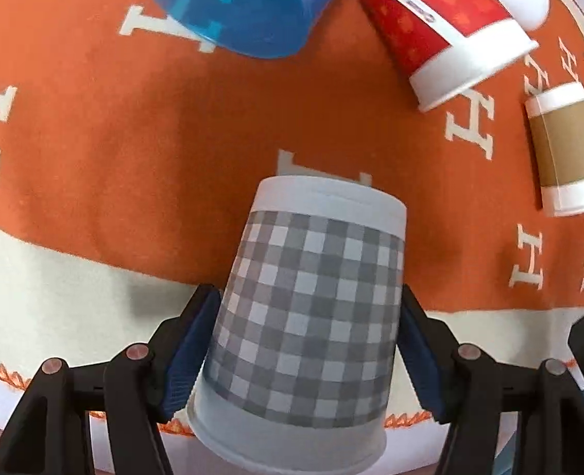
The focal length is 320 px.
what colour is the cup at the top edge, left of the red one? It's blue.
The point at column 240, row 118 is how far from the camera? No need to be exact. 5 in
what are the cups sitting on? They're on an orange and off-white fabric surface with stitched patterns.
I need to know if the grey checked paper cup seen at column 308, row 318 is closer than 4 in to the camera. yes
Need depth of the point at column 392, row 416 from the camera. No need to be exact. 7 in
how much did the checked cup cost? Can't tell from the photo.
